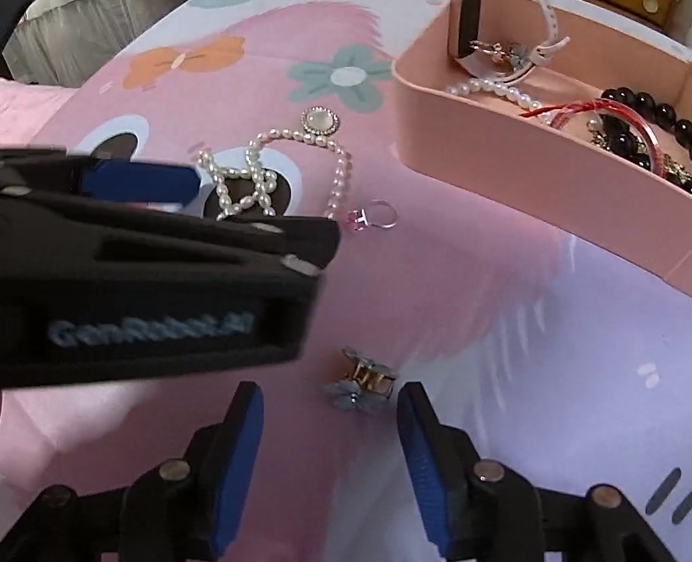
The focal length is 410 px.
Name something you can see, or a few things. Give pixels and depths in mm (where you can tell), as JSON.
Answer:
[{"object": "small clip", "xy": [359, 391], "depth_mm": 129}, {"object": "pink box", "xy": [563, 173], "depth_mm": 133}, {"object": "pearl necklace", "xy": [262, 173]}, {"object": "black beads", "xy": [666, 122], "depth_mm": 174}]

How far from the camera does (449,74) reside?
203mm

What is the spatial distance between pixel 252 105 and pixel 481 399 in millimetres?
190

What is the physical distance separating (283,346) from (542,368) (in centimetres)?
9.7

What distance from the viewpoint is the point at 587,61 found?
0.188m

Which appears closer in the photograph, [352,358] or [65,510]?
[65,510]

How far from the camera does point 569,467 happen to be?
0.113 m

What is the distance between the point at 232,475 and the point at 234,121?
0.186m

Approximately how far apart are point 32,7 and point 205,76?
1.595 metres

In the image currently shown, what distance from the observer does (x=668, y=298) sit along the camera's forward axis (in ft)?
0.446

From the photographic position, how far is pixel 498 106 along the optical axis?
0.629 feet

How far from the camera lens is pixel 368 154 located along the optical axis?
0.185 metres

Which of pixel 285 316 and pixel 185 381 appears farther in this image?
pixel 185 381

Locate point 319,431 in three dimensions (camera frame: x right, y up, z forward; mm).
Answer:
(-9, -49, 128)

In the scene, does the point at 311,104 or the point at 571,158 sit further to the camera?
the point at 311,104

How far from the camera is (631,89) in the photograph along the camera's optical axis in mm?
177

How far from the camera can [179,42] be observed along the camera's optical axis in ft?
0.898

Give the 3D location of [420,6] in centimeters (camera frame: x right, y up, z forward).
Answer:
(5.9, 21.2, 26.2)
